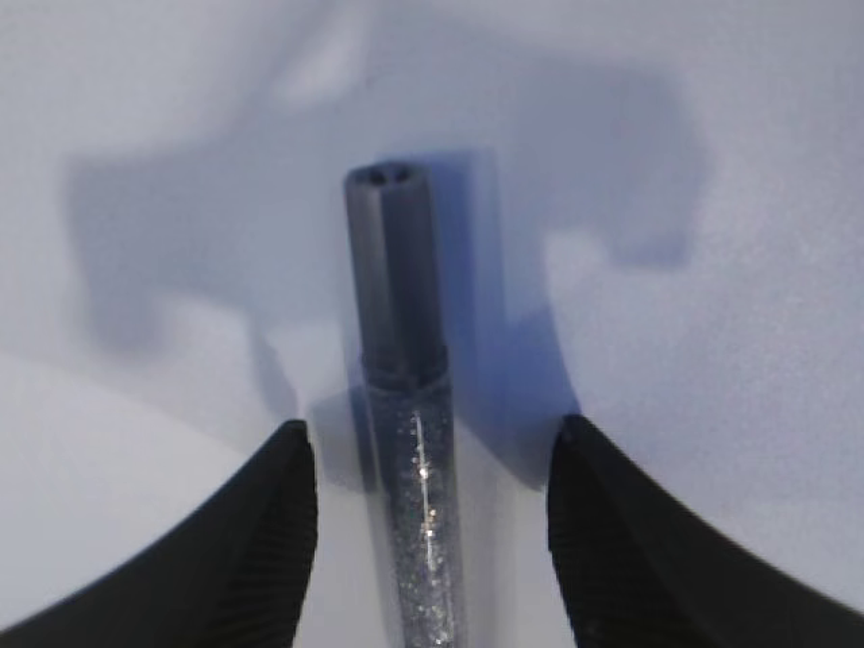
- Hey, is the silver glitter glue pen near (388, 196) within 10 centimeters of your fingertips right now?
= Yes.
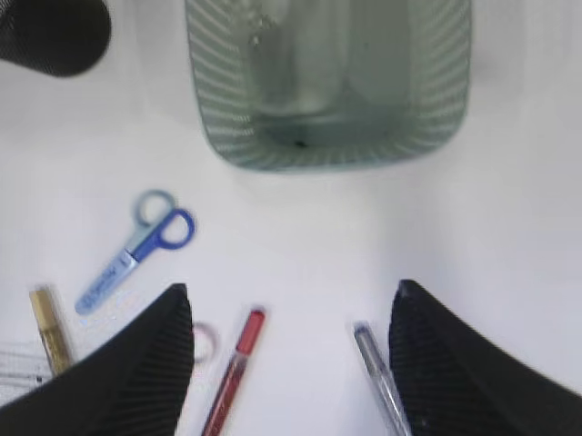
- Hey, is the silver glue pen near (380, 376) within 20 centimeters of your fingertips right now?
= No.
